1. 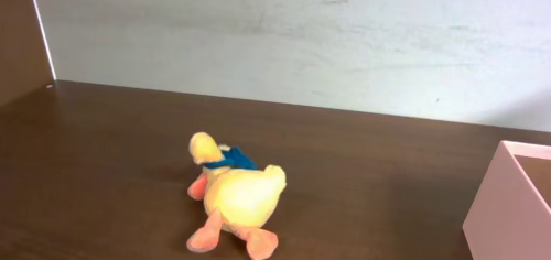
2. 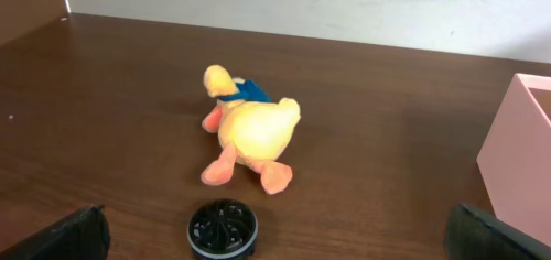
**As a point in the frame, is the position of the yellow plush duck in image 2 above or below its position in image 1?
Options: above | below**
above

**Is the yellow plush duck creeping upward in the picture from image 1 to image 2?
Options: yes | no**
yes

